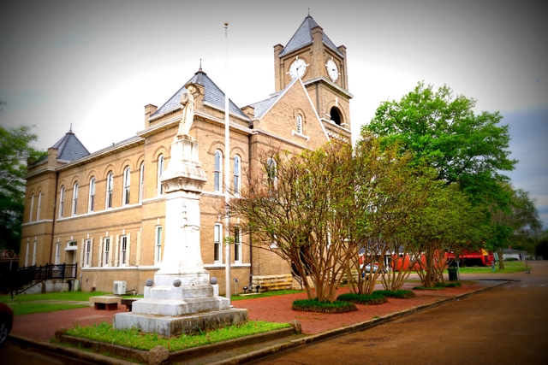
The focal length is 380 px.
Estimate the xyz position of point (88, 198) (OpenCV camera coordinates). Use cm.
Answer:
(-1519, 133, 3119)

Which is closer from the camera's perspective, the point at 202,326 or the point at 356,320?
the point at 202,326

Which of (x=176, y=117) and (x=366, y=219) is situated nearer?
(x=366, y=219)

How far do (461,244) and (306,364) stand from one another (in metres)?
25.1

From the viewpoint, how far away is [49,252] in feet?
108

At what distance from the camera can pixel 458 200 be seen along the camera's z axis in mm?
24094

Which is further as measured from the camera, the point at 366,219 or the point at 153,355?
the point at 366,219

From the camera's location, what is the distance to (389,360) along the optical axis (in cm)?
752

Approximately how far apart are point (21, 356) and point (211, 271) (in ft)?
44.9

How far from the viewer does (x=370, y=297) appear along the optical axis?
1703 cm

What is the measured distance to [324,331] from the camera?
1041 cm

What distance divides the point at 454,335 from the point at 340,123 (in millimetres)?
30502

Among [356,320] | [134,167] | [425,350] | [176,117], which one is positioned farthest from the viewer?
[134,167]

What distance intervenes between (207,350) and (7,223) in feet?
104

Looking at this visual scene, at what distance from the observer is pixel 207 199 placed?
73.5 feet

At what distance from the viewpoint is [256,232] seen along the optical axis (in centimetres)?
1499

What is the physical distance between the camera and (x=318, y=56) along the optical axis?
36.7m

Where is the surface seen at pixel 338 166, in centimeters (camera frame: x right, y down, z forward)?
(248, -62, 1459)

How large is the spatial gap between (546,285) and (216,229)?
21174 millimetres

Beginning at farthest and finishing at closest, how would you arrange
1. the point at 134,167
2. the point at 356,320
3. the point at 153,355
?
the point at 134,167
the point at 356,320
the point at 153,355

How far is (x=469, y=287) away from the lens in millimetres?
25359

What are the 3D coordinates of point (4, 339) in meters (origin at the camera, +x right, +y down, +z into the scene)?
(-6.52, 3.81, 9.21)

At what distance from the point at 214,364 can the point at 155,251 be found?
17446mm
